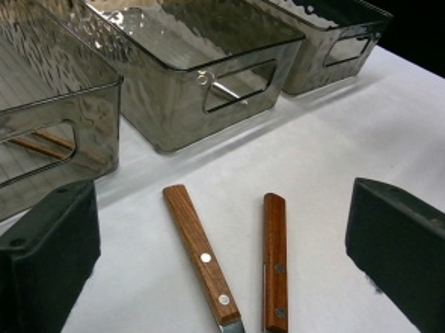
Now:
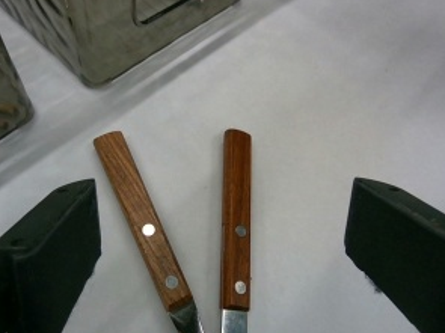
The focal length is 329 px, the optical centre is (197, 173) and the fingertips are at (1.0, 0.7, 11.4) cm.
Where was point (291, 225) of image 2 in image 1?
[320, 273]
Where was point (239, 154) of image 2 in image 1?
[276, 211]
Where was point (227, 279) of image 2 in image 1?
[268, 305]
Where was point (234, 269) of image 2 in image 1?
[274, 297]
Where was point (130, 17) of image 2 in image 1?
[201, 106]
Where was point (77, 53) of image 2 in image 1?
[159, 126]
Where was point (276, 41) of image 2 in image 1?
[302, 137]
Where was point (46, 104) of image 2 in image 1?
[126, 161]
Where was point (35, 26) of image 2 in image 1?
[127, 107]
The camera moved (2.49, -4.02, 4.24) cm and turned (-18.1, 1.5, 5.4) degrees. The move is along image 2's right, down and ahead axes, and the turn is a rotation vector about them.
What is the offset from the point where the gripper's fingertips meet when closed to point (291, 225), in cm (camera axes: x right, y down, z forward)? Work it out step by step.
Same point in image 1: (320, 273)
Lens distortion: small
With the camera's turn undone = (320, 273) rotated by (18.1, -1.5, -5.4) degrees = (309, 155)
Disparity in y = 155 - 225 = -70 px
Pixels from centre = 155 - 173 = -18 px
Depth = (focal length · move down - pixels from centre · move ahead) / disparity = (329 · (-4.02) - (-18) · 4.24) / (-70) = (-1322.58 - (-76.32)) / (-70) = -1246.26 / (-70) = 17.8 cm
Right of the camera = (x - centre x) · depth / focal length = (291 - 197) · 17.8 / 329 = 5.1 cm
Down from the camera = (y - centre y) · depth / focal length = (225 - 173) · 17.8 / 329 = 2.8 cm
Offset = (right, down, depth) - fingertips = (5.1, 2.8, 17.8) - (1.0, 0.7, 11.4) = (4.1, 2.1, 6.4) cm
Between the fingers? no
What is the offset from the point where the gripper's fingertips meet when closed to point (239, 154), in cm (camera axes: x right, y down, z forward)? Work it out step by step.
Same point in image 1: (276, 211)
Lens distortion: small
With the camera's turn undone = (276, 211) rotated by (18.1, -1.5, -5.4) degrees = (266, 99)
Disparity in y = 99 - 154 = -55 px
Pixels from centre = 99 - 173 = -74 px
Depth = (focal length · move down - pixels from centre · move ahead) / disparity = (329 · (-4.02) - (-74) · 4.24) / (-55) = (-1322.58 - (-313.76)) / (-55) = -1008.82 / (-55) = 18.3 cm
Right of the camera = (x - centre x) · depth / focal length = (239 - 197) · 18.3 / 329 = 2.3 cm
Down from the camera = (y - centre y) · depth / focal length = (154 - 173) · 18.3 / 329 = -1.1 cm
Offset = (right, down, depth) - fingertips = (2.3, -1.1, 18.3) - (1.0, 0.7, 11.4) = (1.3, -1.8, 6.9) cm
Between the fingers? no
